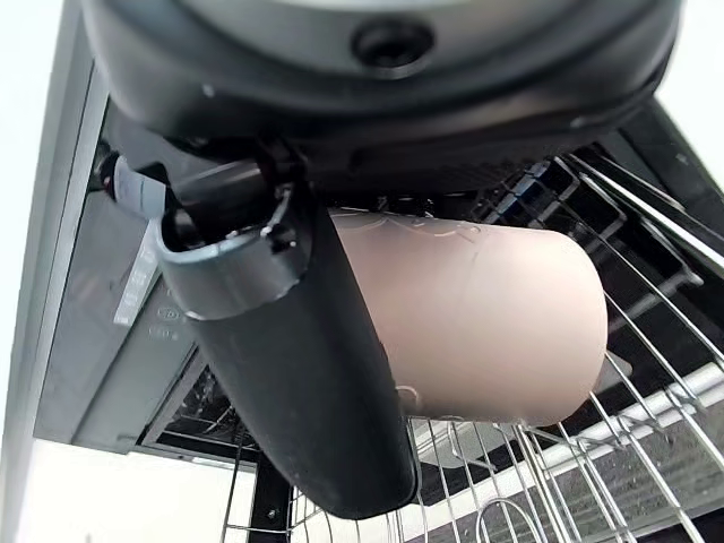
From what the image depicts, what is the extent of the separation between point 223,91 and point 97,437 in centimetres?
41.7

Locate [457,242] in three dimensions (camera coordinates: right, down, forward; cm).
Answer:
(2.9, -1.2, 10.2)

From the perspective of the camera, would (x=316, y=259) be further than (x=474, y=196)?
No

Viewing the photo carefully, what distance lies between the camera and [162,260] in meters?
0.063

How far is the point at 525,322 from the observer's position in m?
0.101

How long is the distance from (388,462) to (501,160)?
73 millimetres

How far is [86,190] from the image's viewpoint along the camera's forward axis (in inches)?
7.24

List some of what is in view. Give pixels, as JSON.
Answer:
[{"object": "cup", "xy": [488, 316]}]

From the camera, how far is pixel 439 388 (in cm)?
10.4

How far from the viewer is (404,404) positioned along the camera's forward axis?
105mm

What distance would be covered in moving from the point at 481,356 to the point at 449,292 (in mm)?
22

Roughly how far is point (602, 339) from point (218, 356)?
10.7 centimetres

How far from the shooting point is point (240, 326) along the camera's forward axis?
0.065 meters

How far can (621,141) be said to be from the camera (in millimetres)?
201

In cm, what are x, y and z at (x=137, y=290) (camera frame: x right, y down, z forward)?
(-15.1, 0.5, 23.0)

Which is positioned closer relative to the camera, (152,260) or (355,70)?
(355,70)

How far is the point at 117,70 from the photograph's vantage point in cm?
5.2
